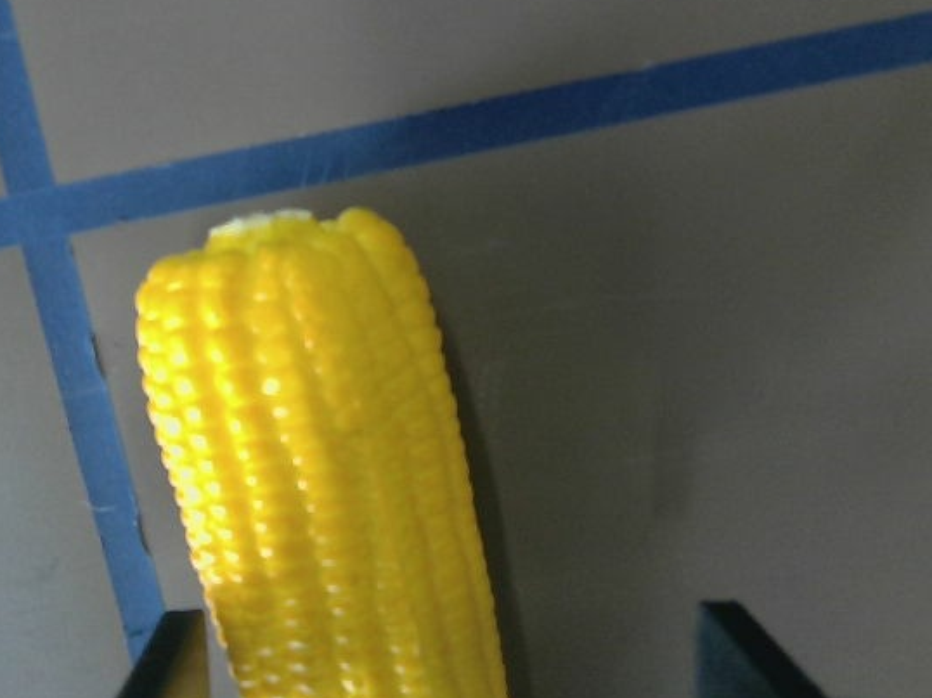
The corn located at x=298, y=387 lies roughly 2.7 in from the fingertips.
